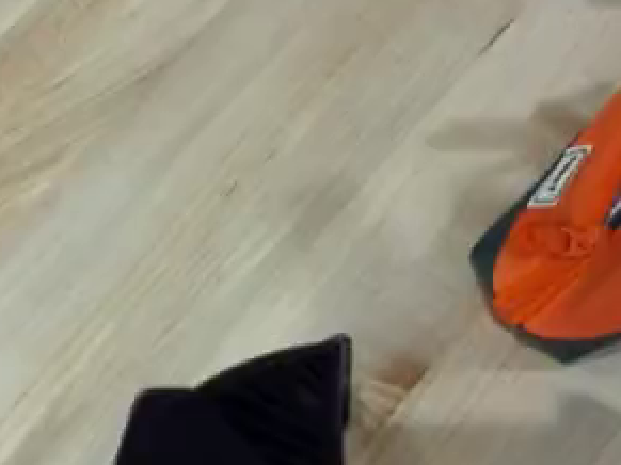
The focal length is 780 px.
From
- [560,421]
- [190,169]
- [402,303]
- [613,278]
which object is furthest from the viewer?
[190,169]

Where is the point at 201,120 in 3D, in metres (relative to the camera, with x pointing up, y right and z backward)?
(0.063, -0.061, -0.450)

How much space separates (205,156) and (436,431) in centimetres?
19.7

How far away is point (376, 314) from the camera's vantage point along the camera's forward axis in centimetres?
40.3

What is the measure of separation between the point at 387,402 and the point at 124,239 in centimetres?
16.8

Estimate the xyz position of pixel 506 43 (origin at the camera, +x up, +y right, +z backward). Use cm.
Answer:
(10.7, 11.2, -44.8)

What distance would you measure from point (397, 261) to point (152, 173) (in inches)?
5.74

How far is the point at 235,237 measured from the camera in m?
0.425

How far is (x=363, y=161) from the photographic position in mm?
433

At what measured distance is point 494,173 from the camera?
0.423 m

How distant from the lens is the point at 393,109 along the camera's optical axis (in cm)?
44.1

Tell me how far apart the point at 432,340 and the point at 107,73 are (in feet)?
0.795

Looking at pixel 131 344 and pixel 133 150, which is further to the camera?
pixel 133 150

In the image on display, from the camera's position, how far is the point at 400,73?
0.448 metres

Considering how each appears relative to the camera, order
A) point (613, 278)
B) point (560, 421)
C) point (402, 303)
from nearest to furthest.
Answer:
1. point (613, 278)
2. point (560, 421)
3. point (402, 303)

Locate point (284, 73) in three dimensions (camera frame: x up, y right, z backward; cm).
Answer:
(9.0, -1.4, -45.5)

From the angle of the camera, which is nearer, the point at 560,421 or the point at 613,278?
the point at 613,278

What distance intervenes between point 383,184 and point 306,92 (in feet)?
0.233

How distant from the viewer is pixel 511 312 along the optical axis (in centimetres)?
36.1

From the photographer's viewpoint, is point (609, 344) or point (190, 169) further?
point (190, 169)

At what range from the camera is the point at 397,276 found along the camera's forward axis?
1.342ft

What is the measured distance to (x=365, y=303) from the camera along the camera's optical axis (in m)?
0.406

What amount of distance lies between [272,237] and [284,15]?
0.448ft
